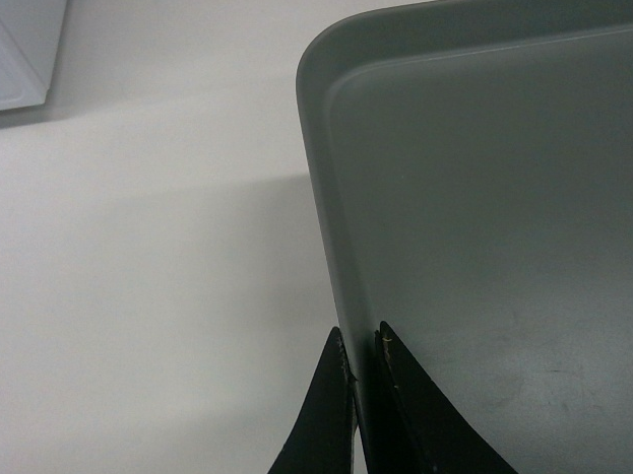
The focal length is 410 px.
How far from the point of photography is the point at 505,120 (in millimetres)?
137

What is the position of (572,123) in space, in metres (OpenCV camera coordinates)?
(0.084, -0.038, 0.134)

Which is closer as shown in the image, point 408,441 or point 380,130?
point 408,441

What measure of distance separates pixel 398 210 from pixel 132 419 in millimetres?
142

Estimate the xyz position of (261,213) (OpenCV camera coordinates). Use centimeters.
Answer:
(-2.9, -1.2, 22.0)

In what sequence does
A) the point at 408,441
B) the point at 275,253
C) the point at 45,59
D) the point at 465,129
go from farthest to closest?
the point at 45,59 → the point at 275,253 → the point at 465,129 → the point at 408,441

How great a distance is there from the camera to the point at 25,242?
216 millimetres

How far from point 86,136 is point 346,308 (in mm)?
239

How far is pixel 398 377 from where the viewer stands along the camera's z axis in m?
0.078

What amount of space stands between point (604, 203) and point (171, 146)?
223 millimetres

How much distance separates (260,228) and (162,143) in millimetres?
92

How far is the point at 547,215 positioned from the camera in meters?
0.118

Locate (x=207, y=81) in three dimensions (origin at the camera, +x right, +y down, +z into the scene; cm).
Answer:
(-7.5, -10.8, 28.7)

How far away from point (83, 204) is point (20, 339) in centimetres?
7.8

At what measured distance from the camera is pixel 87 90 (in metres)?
0.288

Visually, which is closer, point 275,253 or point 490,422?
point 490,422

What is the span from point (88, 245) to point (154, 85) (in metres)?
0.132

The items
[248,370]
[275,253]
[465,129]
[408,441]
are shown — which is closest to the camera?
[408,441]

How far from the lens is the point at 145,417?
0.562ft

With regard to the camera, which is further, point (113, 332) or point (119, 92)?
point (119, 92)

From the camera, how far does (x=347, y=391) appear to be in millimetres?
75

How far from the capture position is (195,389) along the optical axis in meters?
0.176

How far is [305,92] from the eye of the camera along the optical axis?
0.134 m
